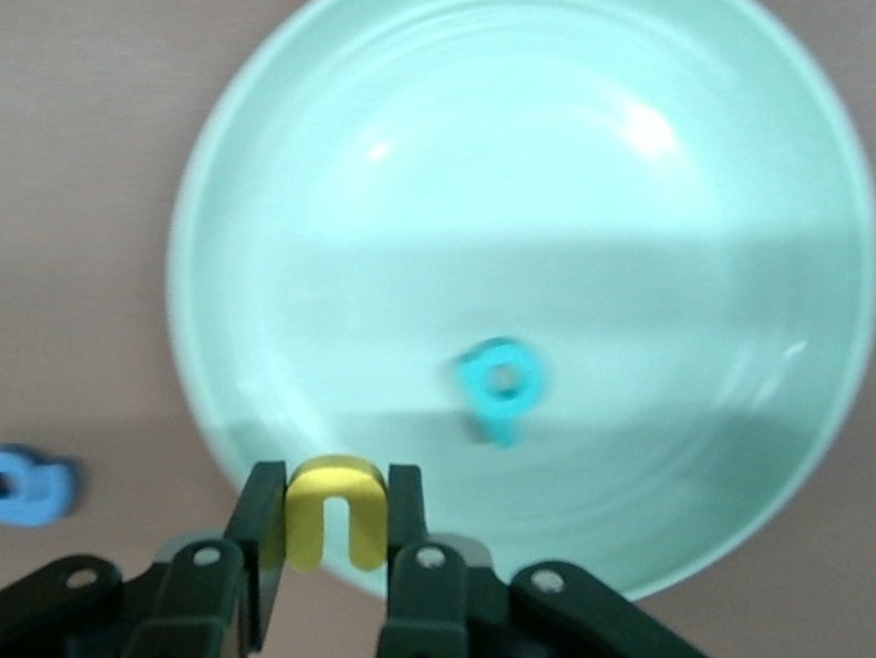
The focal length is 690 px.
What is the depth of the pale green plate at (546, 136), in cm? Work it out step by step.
Actual span ≈ 19.8 cm
Edges: (206, 132), (865, 359)
Span in pixels = √((865 - 206)² + (359 - 132)²) = 697 px
Depth = focal length · actual span / span in pixels = 690 · 19.8 / 697 = 19.6 cm
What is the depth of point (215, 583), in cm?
10.8
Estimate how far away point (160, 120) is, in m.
0.216
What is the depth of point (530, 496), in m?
0.225
